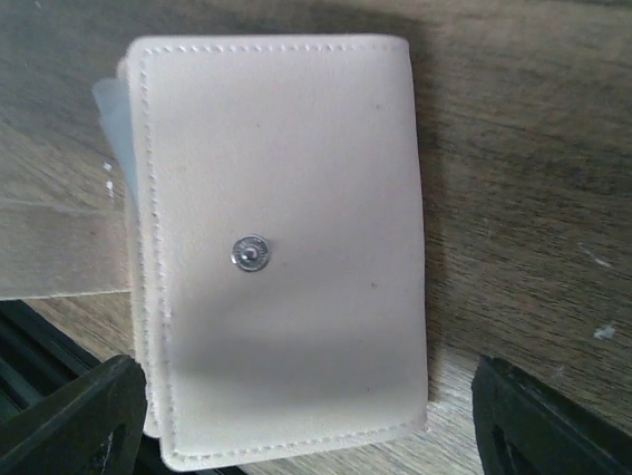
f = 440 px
3D distance between the spot at pixel [181, 455] and the spot at pixel [79, 316] - 13.2 cm
sensor-to-spot at pixel [77, 113] distance - 19.4 cm
the spot at pixel [236, 19] compared to the spot at pixel [79, 316], nearer - the spot at pixel [236, 19]
the spot at pixel [567, 419] depth estimate - 6.8 cm
depth separation the spot at pixel [181, 455] to the spot at pixel [11, 80] - 11.0 cm
depth at the spot at pixel [399, 66] - 11.0 cm
measured distance the spot at pixel [236, 19] to the spot at pixel [77, 113] - 9.6 cm
